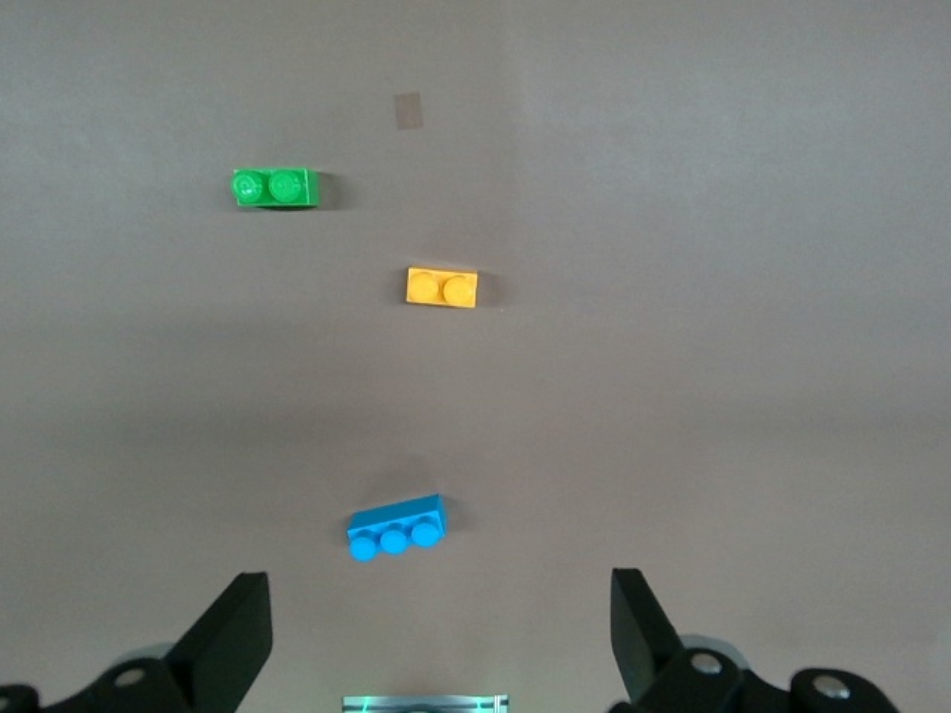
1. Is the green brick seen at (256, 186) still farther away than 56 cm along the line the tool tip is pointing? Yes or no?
no
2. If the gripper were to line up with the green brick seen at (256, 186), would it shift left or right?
Horizontally, the green brick seen at (256, 186) is offset from the gripper to the left.
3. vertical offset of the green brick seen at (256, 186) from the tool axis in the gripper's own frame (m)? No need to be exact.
For the arm to point straight at the green brick seen at (256, 186), its up/down shift in the gripper's own frame is 0.18 m up.
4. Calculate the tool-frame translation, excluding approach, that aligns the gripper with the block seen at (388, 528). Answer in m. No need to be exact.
In gripper coordinates, pointing the fingers straight at the block seen at (388, 528) calls for a shift of 0.08 m left and 0.14 m down.
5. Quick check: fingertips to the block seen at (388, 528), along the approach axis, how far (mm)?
For the fingertips to be even with the block seen at (388, 528), the arm must advance 399 mm.
